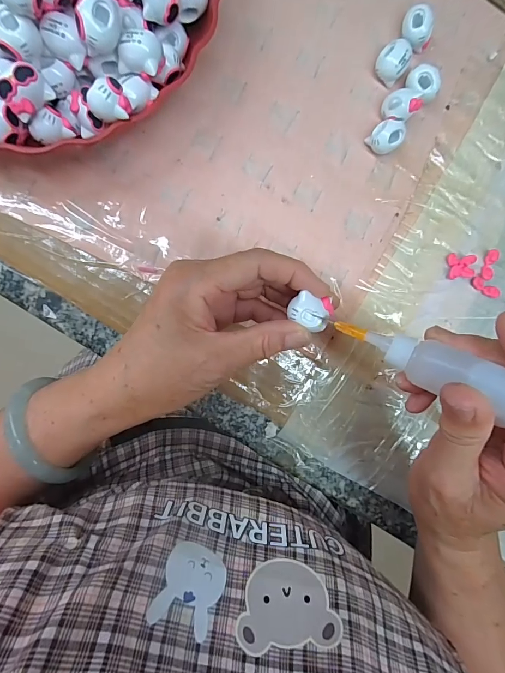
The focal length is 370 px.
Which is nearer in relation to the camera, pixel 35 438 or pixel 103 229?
pixel 35 438

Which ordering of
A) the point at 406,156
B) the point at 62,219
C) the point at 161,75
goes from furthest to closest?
the point at 406,156 > the point at 62,219 > the point at 161,75

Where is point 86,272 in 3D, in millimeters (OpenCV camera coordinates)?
(-116, -44, 256)

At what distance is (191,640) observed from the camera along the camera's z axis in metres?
0.166

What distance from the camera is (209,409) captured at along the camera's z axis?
278 mm

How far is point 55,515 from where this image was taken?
7.44 inches

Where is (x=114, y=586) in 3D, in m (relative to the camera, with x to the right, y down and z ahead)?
(-0.062, 0.113, 0.164)

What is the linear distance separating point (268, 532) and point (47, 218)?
248 mm

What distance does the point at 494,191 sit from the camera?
29.2 centimetres

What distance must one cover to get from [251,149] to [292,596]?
0.284 m

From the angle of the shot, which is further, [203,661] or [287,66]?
[287,66]

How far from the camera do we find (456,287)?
29.1 centimetres

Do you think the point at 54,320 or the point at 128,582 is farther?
the point at 54,320

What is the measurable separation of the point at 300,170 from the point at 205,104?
82 mm

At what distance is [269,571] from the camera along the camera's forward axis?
19.6 centimetres

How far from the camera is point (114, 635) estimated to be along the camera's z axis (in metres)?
0.154

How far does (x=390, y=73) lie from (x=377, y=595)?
343 millimetres

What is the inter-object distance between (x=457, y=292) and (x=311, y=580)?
0.233 meters

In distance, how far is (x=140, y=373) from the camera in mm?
187

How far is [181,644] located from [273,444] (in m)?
0.142

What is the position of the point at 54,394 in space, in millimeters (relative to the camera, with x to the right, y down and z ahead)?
(-114, 33, 210)

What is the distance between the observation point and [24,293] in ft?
0.849

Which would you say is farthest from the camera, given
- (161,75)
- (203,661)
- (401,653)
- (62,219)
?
(62,219)
